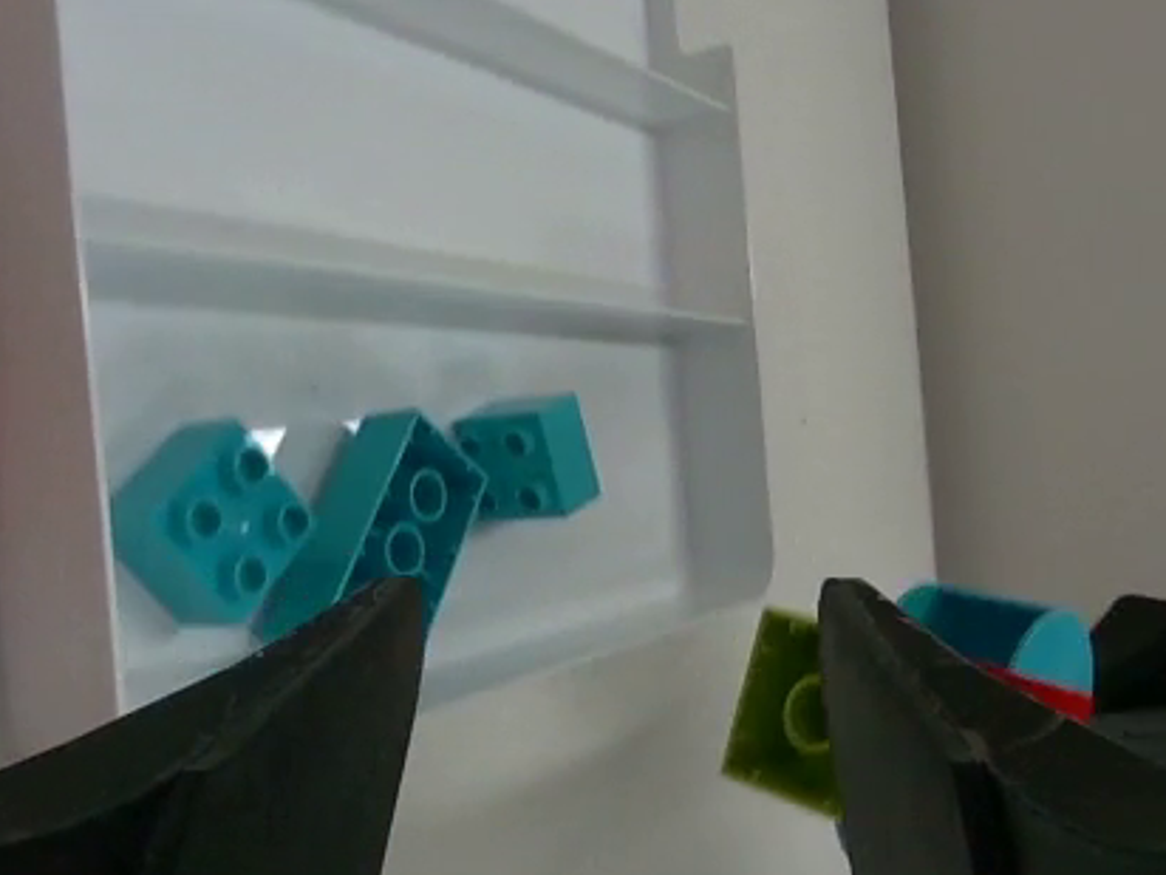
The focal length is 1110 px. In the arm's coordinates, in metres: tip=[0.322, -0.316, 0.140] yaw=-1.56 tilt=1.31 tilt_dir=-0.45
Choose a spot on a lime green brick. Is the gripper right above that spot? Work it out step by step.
Lime green brick: at (779, 748)
Where the gripper would land: (69, 619)
Error right in the image ≈ 0.058 m
Error up in the image ≈ -0.025 m
Image right, in the arm's axes = (cos(yaw), sin(yaw)) = (cos(-1.56), sin(-1.56)) = (0.011, -1.000)
Image up, in the arm's axes = (-sin(yaw), cos(yaw)) = (1.000, 0.011)
Move = error right × image right + error up × image up = 0.058 × (0.011, -1.000) + (-0.025) × (1.000, 0.011) = (-0.024, -0.058) m
New position = tip + move = (0.322, -0.316) + (-0.024, -0.058) = (0.298, -0.374) m
Distance to move = √((-0.024)² + (-0.058)²) = 0.063 m
Lined up (within 0.02 m)? 0.063 ≥ 0.02, so no
